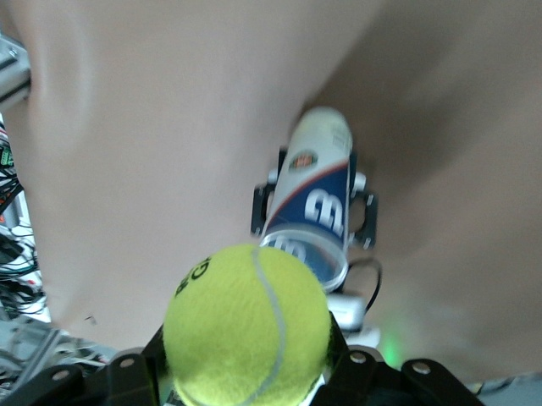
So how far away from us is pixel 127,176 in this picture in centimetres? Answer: 54.4 centimeters.
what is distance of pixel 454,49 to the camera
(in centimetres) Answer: 31.8 centimeters.
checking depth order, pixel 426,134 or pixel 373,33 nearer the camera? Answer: Pixel 373,33.
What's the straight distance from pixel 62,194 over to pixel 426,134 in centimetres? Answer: 63.0 centimeters.
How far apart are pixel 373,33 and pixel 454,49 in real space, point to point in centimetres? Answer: 8.0 centimeters.
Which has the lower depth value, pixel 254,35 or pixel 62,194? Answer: Pixel 254,35.
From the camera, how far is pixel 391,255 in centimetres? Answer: 55.2 centimeters.
